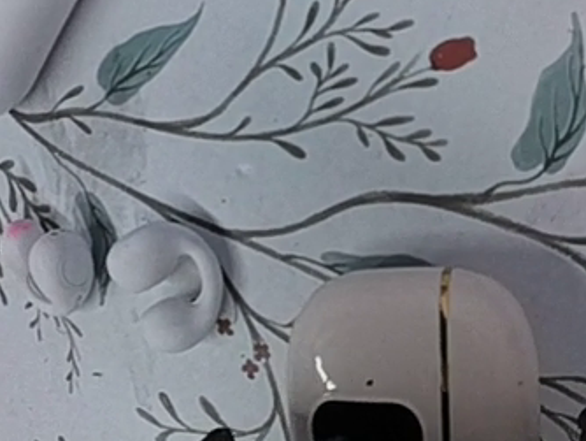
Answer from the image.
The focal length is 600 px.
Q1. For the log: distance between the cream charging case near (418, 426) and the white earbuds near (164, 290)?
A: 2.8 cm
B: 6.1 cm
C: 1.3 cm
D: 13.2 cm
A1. B: 6.1 cm

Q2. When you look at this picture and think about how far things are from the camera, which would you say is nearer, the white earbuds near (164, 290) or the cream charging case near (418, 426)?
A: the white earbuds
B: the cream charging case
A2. B: the cream charging case

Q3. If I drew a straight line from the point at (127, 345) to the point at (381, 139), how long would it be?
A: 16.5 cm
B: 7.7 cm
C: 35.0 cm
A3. B: 7.7 cm

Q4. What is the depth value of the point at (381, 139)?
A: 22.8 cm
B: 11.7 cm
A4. B: 11.7 cm

